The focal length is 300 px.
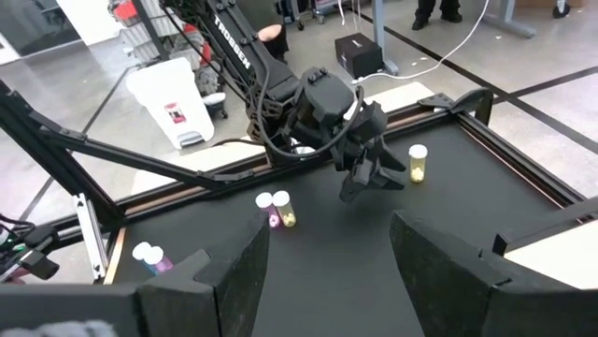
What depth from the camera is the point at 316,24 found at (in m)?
4.081

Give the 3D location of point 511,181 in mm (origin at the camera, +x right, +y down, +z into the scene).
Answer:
(338, 18, 481)

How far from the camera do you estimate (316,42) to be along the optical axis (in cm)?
356.8

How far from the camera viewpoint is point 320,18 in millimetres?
4126

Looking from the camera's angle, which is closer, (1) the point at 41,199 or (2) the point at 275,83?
(2) the point at 275,83

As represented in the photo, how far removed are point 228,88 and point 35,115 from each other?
2.674m

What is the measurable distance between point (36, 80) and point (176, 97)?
174.01 inches

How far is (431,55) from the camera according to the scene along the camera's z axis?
2.679 meters

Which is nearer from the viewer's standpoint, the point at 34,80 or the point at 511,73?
the point at 511,73

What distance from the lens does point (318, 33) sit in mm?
3803

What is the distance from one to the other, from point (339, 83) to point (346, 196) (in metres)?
0.159

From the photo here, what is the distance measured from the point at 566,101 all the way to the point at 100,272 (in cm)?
246.6

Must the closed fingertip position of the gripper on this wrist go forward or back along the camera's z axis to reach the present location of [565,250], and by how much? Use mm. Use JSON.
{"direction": "forward", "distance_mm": 130}

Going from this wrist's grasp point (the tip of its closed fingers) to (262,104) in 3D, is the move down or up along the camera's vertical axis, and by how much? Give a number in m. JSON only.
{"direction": "up", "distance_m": 0.122}

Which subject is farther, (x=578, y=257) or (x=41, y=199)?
(x=41, y=199)

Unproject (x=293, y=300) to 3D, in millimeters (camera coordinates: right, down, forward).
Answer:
(-9, 179, 416)

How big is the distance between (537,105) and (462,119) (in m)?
1.756

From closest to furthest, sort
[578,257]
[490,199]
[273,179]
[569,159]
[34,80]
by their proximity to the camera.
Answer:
[578,257]
[490,199]
[273,179]
[569,159]
[34,80]

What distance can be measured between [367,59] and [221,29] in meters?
2.355

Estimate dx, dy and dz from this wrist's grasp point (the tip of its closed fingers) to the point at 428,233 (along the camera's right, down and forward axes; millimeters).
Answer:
(25, -1, -26)

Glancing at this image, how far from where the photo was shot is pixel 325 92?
0.397 m

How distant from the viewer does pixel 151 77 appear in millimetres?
2157

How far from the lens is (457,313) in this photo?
0.224 feet

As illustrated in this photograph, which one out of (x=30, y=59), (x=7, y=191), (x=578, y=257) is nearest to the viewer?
(x=578, y=257)

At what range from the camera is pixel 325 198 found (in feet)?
1.776

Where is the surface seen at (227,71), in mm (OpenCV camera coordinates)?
(-125, -168, 516)

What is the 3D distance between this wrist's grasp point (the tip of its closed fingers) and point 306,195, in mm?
450
